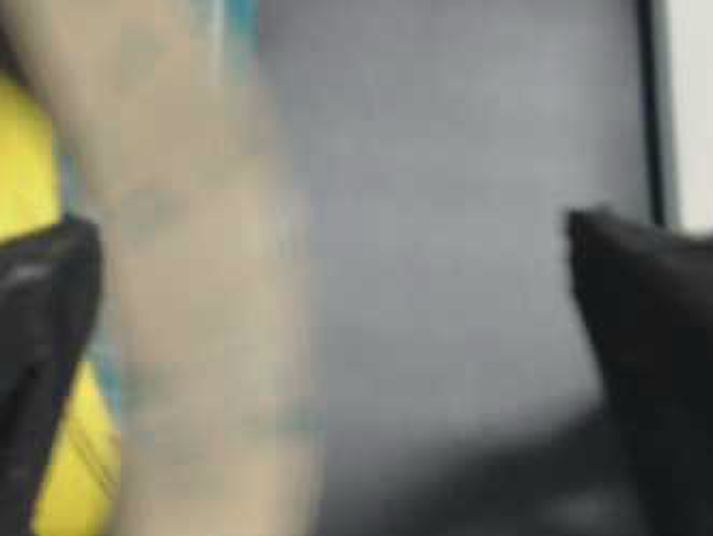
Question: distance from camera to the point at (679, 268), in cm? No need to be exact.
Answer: 13cm

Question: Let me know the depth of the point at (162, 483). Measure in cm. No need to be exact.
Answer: 17cm

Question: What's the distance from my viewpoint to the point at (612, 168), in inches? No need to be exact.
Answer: 16in

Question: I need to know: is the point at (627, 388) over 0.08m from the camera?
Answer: yes

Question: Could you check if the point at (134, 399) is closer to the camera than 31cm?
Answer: yes

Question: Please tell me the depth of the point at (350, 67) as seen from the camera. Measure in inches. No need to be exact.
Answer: 15in

